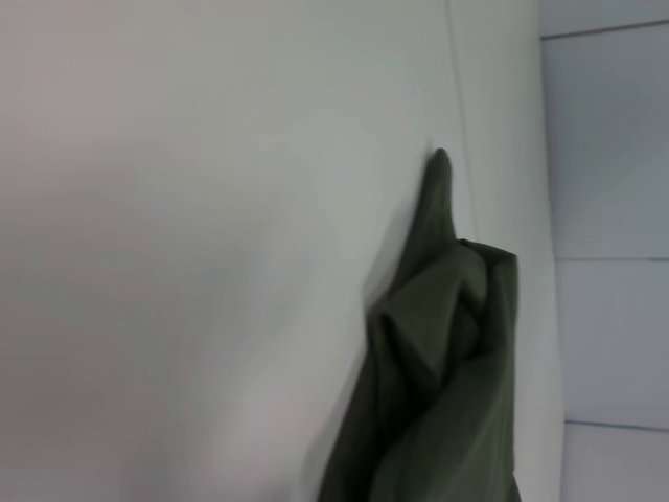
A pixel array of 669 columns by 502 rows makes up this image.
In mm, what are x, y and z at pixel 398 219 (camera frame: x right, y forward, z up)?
(33, 295, 17)

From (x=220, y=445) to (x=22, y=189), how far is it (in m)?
0.079

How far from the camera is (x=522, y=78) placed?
2.386ft

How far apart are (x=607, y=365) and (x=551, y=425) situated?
24.5 cm

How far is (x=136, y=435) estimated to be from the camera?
0.418 feet

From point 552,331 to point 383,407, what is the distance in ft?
2.878

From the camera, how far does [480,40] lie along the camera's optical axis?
0.489 meters

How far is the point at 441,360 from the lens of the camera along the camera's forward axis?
0.913ft

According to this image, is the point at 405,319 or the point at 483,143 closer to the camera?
the point at 405,319

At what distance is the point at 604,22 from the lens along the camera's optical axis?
86.9 centimetres

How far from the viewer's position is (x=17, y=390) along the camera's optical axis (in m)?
0.103

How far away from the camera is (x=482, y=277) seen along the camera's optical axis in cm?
31.2

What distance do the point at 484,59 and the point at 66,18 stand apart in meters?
0.443

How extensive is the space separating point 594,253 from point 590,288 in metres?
0.073

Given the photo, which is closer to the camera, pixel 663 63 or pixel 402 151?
pixel 402 151

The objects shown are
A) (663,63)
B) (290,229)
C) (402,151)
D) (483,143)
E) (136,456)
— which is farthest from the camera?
(663,63)

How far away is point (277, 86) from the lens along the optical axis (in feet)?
0.610

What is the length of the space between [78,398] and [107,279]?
2.2 cm

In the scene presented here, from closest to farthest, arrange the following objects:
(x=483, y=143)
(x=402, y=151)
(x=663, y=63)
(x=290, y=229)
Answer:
1. (x=290, y=229)
2. (x=402, y=151)
3. (x=483, y=143)
4. (x=663, y=63)

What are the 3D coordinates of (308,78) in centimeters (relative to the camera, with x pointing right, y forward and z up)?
(-0.6, 20.6, 5.7)

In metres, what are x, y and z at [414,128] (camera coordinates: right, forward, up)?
(0.044, 0.324, 0.064)

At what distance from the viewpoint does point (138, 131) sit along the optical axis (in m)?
0.131
